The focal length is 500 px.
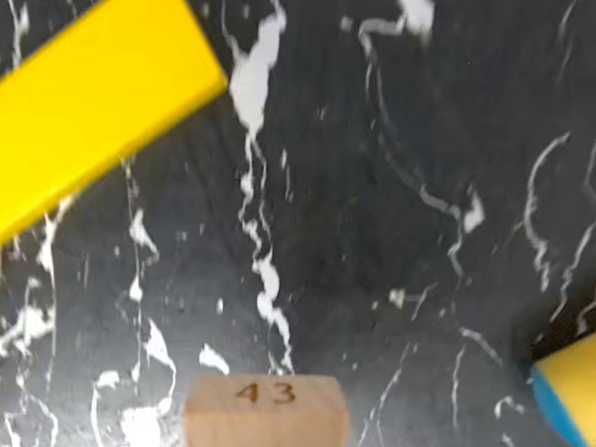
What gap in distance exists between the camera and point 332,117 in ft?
0.486

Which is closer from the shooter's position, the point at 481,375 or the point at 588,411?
the point at 588,411

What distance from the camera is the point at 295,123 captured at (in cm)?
14.9

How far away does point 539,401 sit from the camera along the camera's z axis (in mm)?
142

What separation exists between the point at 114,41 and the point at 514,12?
0.343ft

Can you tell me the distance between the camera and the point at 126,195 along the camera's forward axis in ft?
0.498

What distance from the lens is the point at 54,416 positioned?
0.516 feet

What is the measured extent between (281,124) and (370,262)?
4.5cm

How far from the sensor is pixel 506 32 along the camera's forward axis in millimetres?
145

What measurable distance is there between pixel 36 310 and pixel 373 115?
11.9 centimetres

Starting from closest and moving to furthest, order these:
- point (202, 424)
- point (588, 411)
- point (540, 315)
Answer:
point (202, 424) < point (588, 411) < point (540, 315)

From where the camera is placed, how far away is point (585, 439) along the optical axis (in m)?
0.129

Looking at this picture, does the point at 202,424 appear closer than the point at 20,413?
Yes

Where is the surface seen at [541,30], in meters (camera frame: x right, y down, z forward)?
(0.064, -0.046, 0.145)

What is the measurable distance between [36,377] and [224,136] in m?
0.097

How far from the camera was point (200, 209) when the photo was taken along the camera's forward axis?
0.151m

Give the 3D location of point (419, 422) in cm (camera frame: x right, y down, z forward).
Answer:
(3.8, 6.0, 15.5)

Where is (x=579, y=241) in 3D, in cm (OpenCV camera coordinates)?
(8.0, 0.6, 14.9)

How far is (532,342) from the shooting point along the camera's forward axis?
0.152m

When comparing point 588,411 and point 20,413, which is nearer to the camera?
point 588,411

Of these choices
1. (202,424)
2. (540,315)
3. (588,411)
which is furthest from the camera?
(540,315)

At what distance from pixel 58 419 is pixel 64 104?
0.096 metres

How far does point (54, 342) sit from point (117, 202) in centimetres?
4.9
